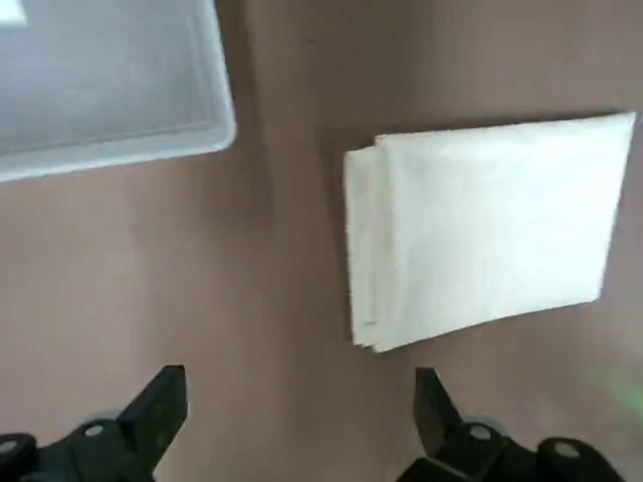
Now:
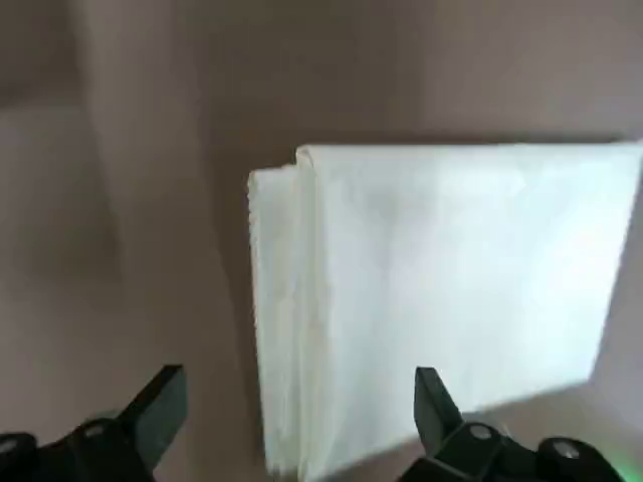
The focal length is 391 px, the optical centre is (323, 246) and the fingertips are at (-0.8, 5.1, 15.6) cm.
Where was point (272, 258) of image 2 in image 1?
[359, 204]
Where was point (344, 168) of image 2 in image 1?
[405, 147]
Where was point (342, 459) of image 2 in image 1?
[405, 340]
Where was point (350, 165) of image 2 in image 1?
[409, 145]
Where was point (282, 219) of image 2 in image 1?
[366, 180]
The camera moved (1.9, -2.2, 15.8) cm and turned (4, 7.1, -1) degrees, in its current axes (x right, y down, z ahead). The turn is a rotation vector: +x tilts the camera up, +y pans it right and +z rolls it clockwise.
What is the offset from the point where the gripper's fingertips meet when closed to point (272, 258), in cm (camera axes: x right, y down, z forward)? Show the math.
In image 1: (359, 204)
Lens distortion: small
Without the rotation = (359, 204) rotated by (-4, -7.1, 1) degrees = (311, 232)
Shift in x = 311 − 272 = 39 px
Pixels from centre = 311 − 323 = -12 px
Depth = (focal length × move right − pixels from centre × move ahead) / shift = (391 × 1.9 − (-12) × 15.8) / 39 = (742.9 − (-189.6)) / 39 = 932.5 / 39 = 23.9 cm
Right of the camera = (x − centre x) × depth / focal length = (272 − 323) × 23.9 / 391 = -3.1 cm
Down from the camera = (y − centre y) × depth / focal length = (258 − 246) × 23.9 / 391 = 0.7 cm
From the fingertips = (right, down, depth) − fingertips = (-3.1, 0.7, 23.9) − (-0.8, 5.1, 15.6) = (-2.3, -4.4, 8.3) cm
Would the fingertips close on that exact spot? no
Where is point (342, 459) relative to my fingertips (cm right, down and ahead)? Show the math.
In image 1: (405, 340)
Lens distortion: small
Without the rotation = (405, 340) rotated by (-4, -7.1, 1) degrees = (355, 368)
Shift in y = 368 − 459 = -91 px
Pixels from centre = 368 − 246 = 122 px
Depth = (focal length × move down − pixels from centre × move ahead) / shift = (391 × (-2.2) − 122 × 15.8) / (-91) = (-860.2 − 1927.6) / (-91) = -2787.8 / (-91) = 30.6 cm
Right of the camera ≈ 1.5 cm
Down from the camera ≈ 16.8 cm
From the fingertips = (right, down, depth) − fingertips = (1.5, 16.8, 30.6) − (-0.8, 5.1, 15.6) = (2.3, 11.7, 15.0) cm
Would the fingertips close on that exact spot? no
